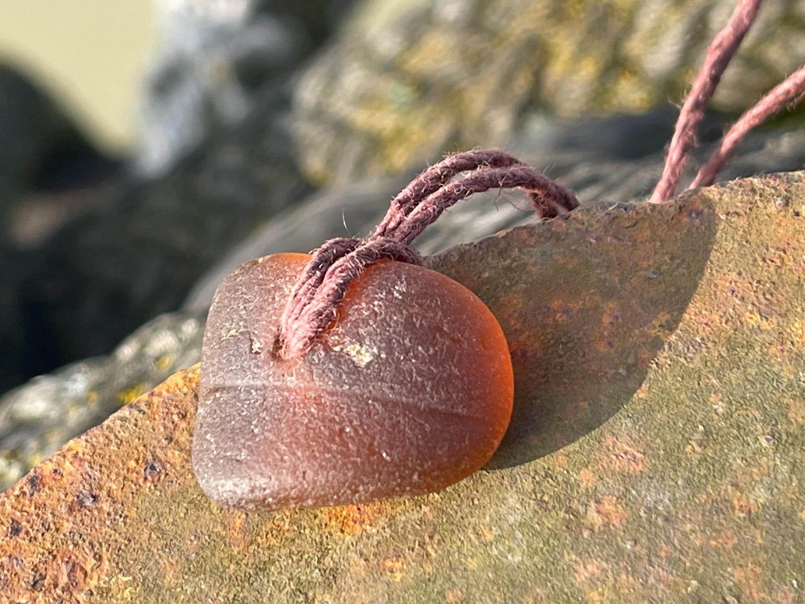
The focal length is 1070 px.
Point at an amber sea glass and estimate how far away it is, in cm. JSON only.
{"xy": [347, 391], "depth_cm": 7.8}
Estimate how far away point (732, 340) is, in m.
0.084
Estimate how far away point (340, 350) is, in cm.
7.9
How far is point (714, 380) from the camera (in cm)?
8.2
